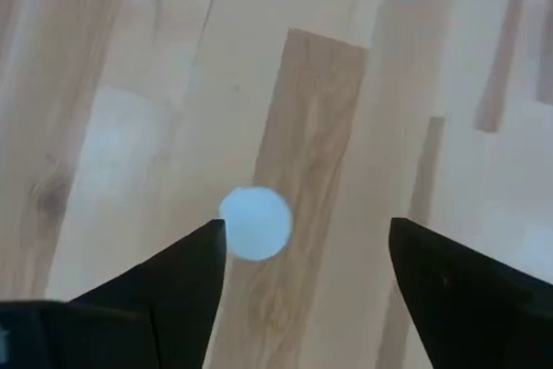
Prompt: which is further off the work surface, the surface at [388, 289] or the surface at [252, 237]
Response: The surface at [252, 237] is higher.

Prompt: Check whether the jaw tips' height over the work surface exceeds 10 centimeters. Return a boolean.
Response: False.

